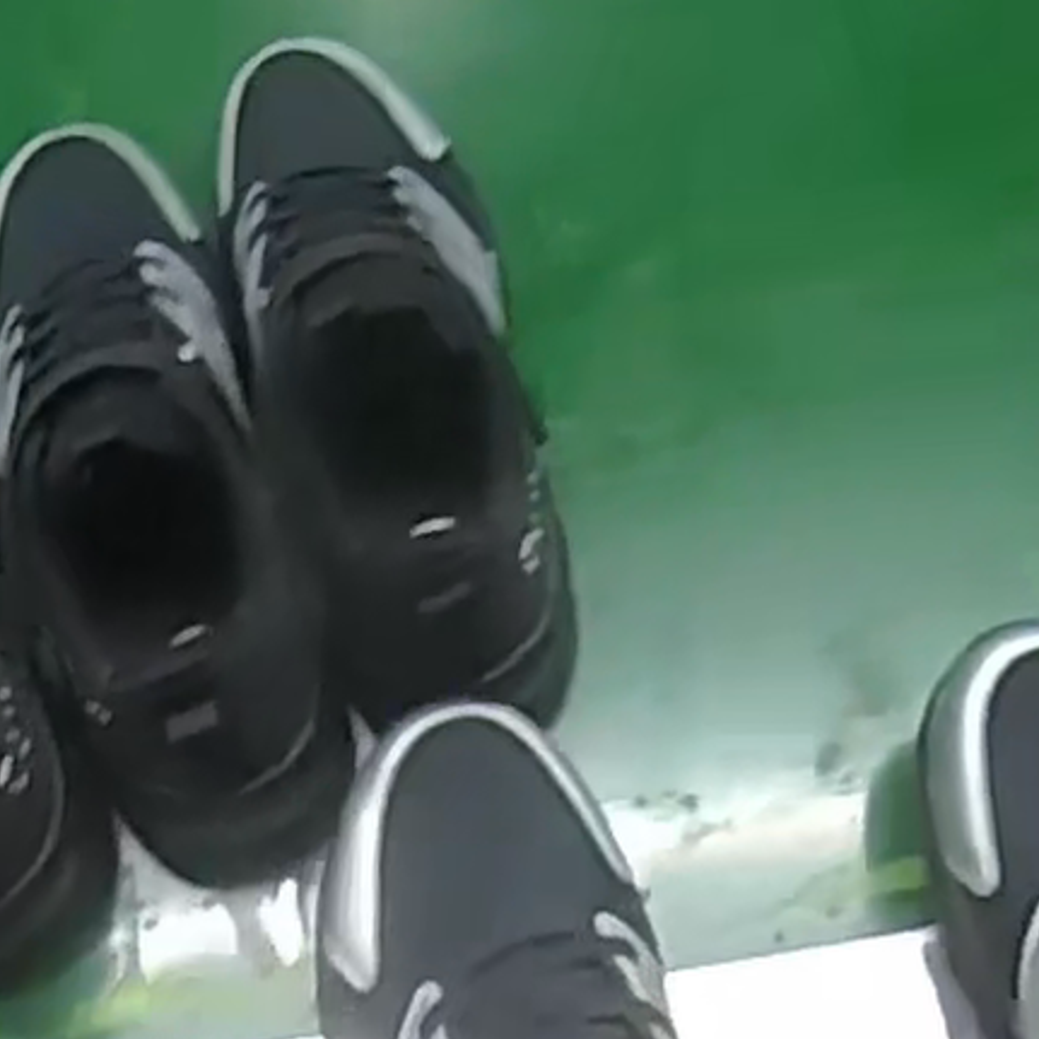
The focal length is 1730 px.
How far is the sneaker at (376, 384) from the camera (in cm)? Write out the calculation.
Edges: (308, 37), (466, 696)
True size across the view ~ 23.3 cm
Apparent size = sqrt((466 - 308)**2 + (696 - 37)**2) = 678 px
Depth = focal length * true size / apparent size = 1730 * 23.3 / 678 = 59.5 cm
